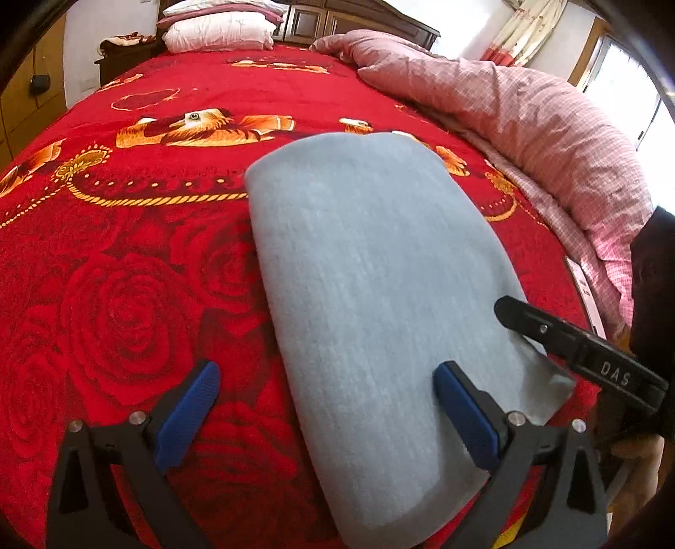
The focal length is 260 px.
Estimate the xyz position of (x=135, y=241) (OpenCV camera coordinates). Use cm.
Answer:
(-11.4, -2.8, 12.2)

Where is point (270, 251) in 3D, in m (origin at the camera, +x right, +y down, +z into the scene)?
(-0.025, -0.016, 0.111)

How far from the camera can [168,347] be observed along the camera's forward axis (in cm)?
10.0

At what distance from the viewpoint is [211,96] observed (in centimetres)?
28.4

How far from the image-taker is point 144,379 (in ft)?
0.290

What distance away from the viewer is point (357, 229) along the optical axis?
11.4 centimetres

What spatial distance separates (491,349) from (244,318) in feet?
0.436

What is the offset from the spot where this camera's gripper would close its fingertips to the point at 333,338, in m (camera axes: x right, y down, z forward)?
(0.003, -0.017, -0.038)

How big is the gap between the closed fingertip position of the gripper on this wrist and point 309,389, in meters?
0.040

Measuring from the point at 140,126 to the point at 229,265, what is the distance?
25.7 cm

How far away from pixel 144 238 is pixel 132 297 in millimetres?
41

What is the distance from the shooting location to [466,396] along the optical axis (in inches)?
3.08

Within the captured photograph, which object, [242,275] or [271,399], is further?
[242,275]

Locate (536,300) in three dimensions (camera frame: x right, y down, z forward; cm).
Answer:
(21.1, 1.2, 19.6)

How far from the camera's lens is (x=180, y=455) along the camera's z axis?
0.215ft

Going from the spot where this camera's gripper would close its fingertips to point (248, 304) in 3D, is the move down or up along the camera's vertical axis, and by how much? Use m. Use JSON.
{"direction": "up", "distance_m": 0.027}

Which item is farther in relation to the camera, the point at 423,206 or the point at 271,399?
the point at 423,206

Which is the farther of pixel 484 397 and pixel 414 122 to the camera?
pixel 414 122

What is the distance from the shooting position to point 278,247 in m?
0.109

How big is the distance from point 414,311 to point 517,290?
0.316 ft

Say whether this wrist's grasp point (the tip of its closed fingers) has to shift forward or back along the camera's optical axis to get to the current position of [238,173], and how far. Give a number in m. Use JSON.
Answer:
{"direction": "forward", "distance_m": 0.047}

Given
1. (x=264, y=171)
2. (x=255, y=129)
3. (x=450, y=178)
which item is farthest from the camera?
(x=255, y=129)

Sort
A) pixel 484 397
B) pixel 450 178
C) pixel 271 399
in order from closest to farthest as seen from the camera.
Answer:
pixel 484 397, pixel 271 399, pixel 450 178

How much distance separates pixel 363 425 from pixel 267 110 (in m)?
0.346

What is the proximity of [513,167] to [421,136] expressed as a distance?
24.0cm

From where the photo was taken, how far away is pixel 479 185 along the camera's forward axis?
301mm

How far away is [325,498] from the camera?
8.3 cm
